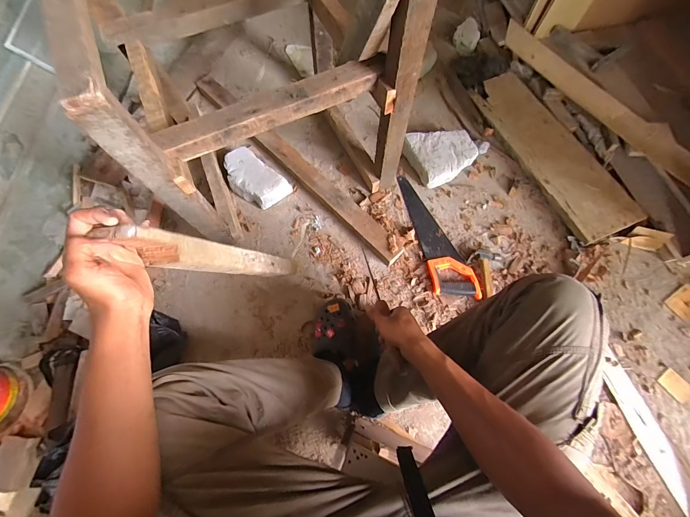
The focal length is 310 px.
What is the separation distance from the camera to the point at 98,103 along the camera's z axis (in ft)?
1.44

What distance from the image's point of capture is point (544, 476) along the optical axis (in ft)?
1.12

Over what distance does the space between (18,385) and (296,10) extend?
4.981 feet

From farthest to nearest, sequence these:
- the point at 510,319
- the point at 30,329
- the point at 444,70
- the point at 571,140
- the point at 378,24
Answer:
the point at 444,70
the point at 571,140
the point at 30,329
the point at 378,24
the point at 510,319

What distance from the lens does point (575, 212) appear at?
88.2 cm

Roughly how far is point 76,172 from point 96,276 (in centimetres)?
91.1

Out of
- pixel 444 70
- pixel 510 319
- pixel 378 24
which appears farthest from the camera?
pixel 444 70

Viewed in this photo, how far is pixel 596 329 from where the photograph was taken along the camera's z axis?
41.8 cm

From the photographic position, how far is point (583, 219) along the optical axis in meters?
0.87

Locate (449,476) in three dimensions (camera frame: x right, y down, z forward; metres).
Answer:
(0.150, 0.311, 0.446)

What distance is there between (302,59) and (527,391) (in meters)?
1.29

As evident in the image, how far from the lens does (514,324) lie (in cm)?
47.0

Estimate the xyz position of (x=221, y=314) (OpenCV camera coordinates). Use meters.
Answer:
(-0.335, 0.152, 0.846)

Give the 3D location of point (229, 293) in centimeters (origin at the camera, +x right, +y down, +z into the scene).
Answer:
(-32.5, 9.9, 87.5)

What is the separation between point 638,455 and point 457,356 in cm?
56.3

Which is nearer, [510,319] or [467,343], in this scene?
[510,319]

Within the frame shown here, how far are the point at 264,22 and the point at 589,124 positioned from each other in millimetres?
1237

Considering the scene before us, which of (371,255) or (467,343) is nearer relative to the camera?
(467,343)

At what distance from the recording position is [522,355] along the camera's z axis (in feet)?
1.44

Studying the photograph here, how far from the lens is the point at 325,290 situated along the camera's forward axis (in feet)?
2.84

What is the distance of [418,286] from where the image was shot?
2.813ft

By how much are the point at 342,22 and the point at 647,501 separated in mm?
1258

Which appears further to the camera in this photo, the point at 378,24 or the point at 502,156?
the point at 502,156
